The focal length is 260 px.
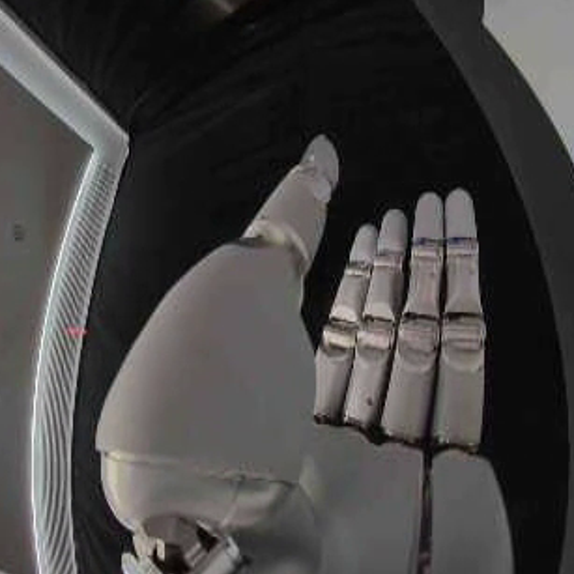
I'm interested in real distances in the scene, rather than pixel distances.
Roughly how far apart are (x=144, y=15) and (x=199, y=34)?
29.8 centimetres

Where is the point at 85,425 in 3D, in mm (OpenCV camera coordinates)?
(-1162, 651, 1108)

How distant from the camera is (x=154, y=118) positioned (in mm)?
1340

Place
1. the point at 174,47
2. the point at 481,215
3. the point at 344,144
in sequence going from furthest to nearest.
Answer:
the point at 174,47 > the point at 344,144 > the point at 481,215

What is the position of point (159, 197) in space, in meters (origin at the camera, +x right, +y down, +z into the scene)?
(-0.624, -0.349, 1.118)

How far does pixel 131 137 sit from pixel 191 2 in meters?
0.882

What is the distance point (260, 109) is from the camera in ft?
3.097

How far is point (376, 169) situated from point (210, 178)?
2.161 feet

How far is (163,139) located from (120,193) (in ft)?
1.336

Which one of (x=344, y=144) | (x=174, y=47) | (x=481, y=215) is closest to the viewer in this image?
(x=481, y=215)

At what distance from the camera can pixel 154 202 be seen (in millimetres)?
1134

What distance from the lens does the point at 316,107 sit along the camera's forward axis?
83.1 cm

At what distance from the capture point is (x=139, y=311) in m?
1.030

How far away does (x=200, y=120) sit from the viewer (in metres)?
1.105

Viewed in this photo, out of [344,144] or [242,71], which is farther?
[242,71]

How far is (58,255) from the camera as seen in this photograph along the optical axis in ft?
3.648

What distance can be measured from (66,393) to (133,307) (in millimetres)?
750

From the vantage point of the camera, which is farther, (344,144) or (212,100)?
(212,100)

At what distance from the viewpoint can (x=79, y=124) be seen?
1.096m

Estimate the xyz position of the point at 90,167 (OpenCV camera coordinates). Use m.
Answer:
(-1.231, -0.590, 1.232)

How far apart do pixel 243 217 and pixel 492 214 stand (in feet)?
2.539

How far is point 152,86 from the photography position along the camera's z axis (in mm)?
1214

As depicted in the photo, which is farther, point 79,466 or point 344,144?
point 79,466
